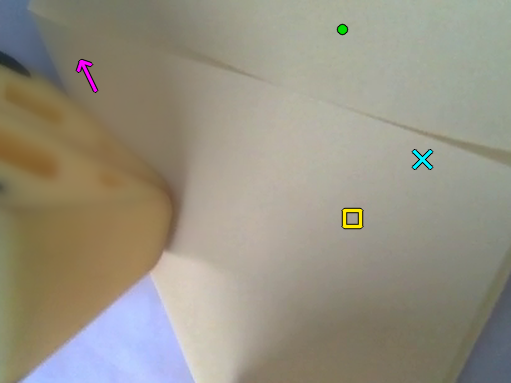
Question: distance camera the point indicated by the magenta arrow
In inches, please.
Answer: 3.9

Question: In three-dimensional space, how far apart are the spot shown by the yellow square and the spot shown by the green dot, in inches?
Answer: 1.1

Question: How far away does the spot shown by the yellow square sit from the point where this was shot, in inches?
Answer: 2.9

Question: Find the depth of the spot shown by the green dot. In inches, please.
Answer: 2.8

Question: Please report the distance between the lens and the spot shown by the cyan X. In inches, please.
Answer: 2.7

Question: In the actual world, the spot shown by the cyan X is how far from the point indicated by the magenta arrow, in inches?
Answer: 2.7

